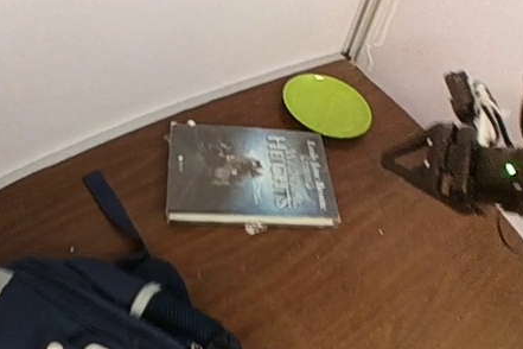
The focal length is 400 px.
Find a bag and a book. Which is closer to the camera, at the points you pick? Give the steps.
Bag: at (48, 343), depth ≈ 28.9 cm
Book: at (233, 175), depth ≈ 50.1 cm
Compare the depths: 28.9 < 50.1
Closer: bag
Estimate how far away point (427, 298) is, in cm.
46.4
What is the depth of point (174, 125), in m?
0.54
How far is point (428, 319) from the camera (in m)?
0.45
